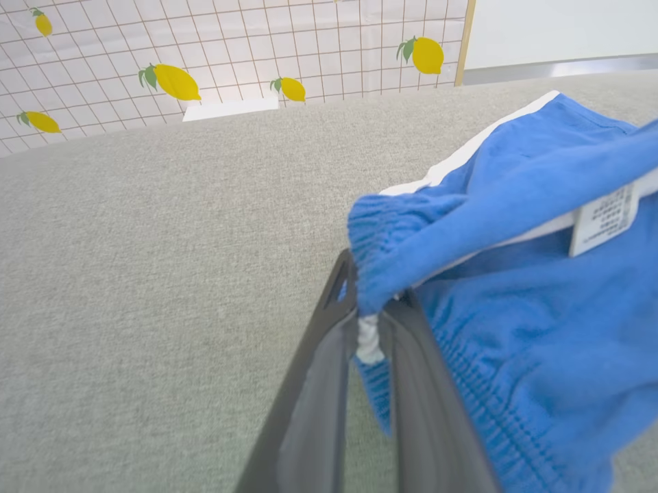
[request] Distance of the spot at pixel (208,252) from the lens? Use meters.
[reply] Approximately 0.218 meters
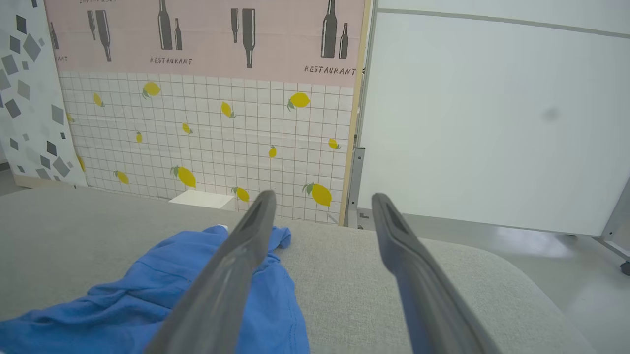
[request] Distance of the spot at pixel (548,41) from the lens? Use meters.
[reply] Approximately 0.820 meters
